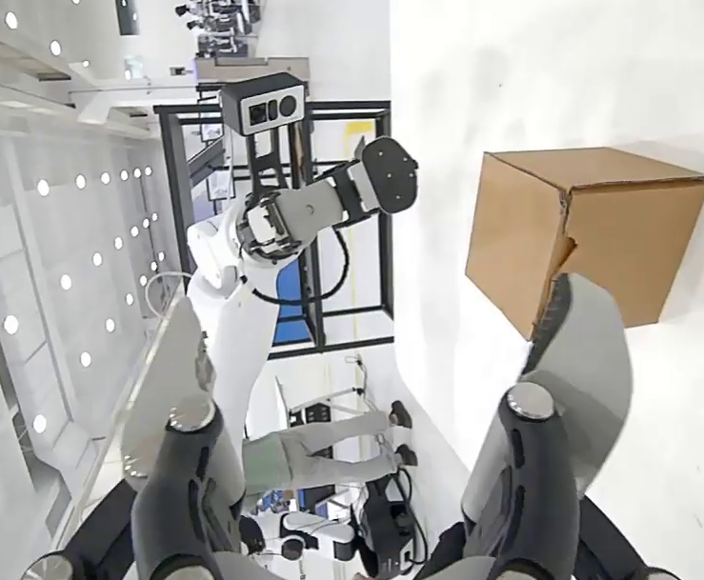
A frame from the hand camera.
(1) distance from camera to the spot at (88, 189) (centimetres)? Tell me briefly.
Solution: The range from the camera to the spot at (88, 189) is 551.3 cm.
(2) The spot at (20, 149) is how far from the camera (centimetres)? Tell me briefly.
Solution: From the viewpoint of this photo, the spot at (20, 149) is 463.0 cm away.
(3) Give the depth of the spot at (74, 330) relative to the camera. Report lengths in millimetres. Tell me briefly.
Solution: The camera sees the spot at (74, 330) at a depth of 5196 mm.
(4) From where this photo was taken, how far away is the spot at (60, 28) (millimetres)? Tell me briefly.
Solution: The spot at (60, 28) appears at a camera distance of 4937 mm.
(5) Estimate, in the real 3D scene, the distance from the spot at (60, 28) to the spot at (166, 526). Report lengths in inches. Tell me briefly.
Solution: Taking depth into account, the spot at (60, 28) and the spot at (166, 526) are 253.5 in apart.
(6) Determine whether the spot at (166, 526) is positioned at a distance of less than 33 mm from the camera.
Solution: No
